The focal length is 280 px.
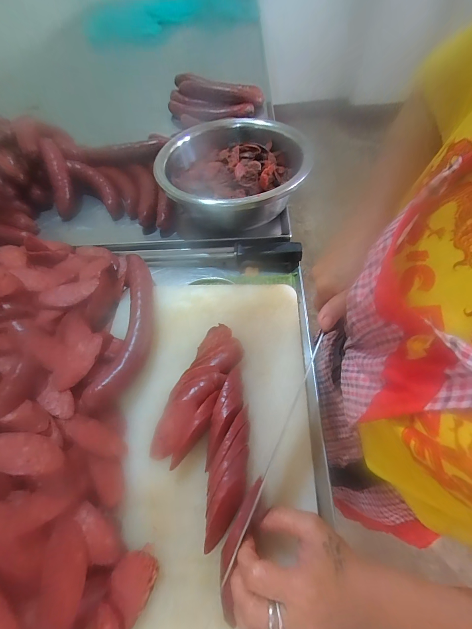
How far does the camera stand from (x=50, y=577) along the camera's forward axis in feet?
0.807

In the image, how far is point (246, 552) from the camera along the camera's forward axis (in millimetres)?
234

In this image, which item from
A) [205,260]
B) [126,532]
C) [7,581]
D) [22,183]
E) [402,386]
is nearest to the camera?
[402,386]

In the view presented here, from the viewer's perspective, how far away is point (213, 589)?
0.881ft

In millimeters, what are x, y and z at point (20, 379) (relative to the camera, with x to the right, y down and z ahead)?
(-255, 77, 331)

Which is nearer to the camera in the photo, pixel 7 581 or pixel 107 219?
pixel 7 581

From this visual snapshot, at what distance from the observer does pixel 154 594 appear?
27.1cm

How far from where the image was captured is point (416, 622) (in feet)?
0.721

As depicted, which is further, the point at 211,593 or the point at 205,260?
the point at 205,260

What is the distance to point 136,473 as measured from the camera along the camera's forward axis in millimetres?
337

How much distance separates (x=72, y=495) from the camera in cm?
29.2

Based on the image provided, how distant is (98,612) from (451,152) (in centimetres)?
48.9

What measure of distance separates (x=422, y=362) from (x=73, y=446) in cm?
36.1

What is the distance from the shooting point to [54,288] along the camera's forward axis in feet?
1.431

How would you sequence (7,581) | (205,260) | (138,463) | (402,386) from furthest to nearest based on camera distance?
(205,260) > (138,463) > (7,581) > (402,386)

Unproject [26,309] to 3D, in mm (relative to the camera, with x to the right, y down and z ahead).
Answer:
(-299, -7, 400)

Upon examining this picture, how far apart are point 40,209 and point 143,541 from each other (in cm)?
69.2

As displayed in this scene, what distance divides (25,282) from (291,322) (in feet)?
1.324

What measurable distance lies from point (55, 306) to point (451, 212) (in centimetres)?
48.0

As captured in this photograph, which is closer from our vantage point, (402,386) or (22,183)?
(402,386)

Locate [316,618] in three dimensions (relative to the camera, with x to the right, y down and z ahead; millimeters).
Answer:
(60, 228, 210)

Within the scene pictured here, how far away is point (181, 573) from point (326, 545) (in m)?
0.150

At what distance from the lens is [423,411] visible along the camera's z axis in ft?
0.619
